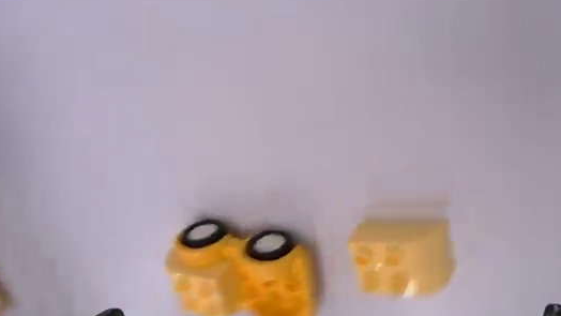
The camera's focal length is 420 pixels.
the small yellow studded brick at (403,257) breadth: 0.050 m.
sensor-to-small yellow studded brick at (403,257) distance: 0.202 m.
